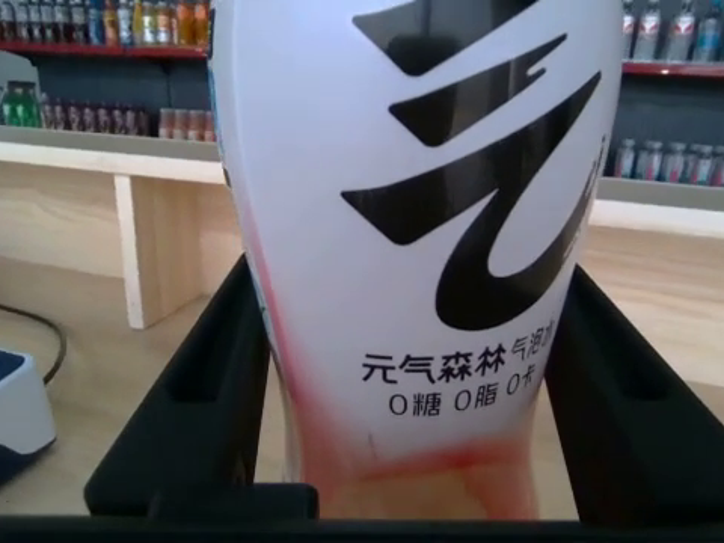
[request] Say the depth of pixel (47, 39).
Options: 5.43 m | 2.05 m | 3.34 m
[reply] 2.05 m
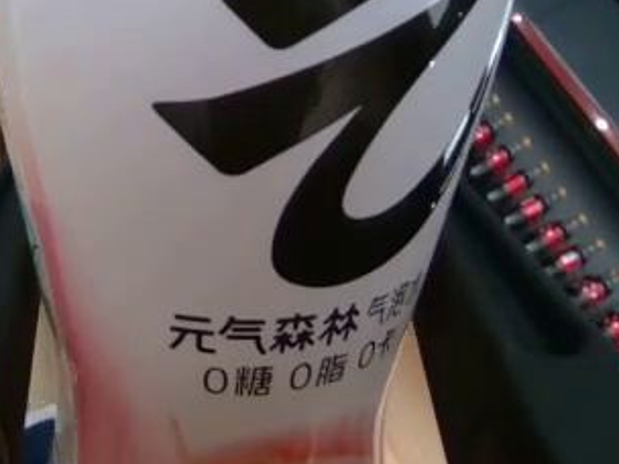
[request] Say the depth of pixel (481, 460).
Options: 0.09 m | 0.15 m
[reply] 0.09 m
